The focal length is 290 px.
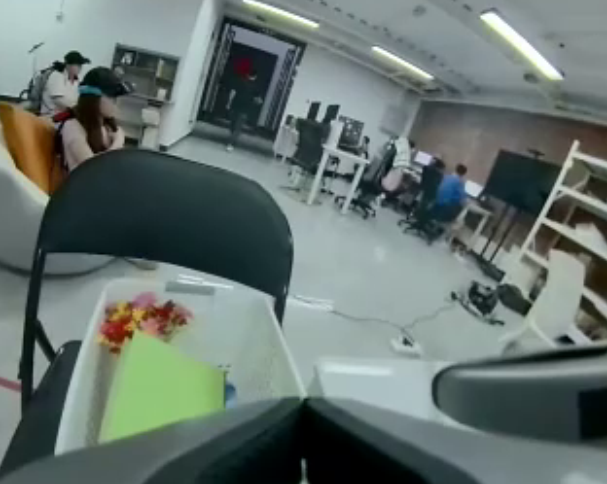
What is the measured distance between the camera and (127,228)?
1.438 feet

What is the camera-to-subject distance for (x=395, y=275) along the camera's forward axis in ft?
8.187

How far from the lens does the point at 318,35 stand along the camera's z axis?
16.065 ft

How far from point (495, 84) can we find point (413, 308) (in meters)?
4.688

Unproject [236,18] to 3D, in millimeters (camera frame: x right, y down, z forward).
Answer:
(-1254, -4277, 4754)

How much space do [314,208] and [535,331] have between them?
8.974ft

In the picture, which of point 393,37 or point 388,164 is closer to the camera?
point 388,164

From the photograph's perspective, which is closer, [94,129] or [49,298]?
[49,298]

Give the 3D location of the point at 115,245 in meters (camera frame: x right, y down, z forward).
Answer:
(-0.309, 0.005, 0.434)

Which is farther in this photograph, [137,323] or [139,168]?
[139,168]

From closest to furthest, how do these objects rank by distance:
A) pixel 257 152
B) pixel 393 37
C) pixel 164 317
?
pixel 164 317
pixel 393 37
pixel 257 152

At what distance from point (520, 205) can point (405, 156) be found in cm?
171.1

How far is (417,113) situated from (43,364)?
6964 mm

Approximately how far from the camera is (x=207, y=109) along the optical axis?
17.791ft

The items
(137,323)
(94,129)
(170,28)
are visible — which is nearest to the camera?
(137,323)

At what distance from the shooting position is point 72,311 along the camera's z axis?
0.986 metres

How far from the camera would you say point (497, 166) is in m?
3.850

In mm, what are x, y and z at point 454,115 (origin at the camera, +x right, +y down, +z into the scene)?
(2993, -2529, 5250)

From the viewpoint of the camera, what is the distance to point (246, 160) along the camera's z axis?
15.866 feet

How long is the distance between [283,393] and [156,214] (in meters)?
0.342

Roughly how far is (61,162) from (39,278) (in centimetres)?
116.8

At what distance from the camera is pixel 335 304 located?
1.735 metres

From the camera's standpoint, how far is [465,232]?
4408 mm
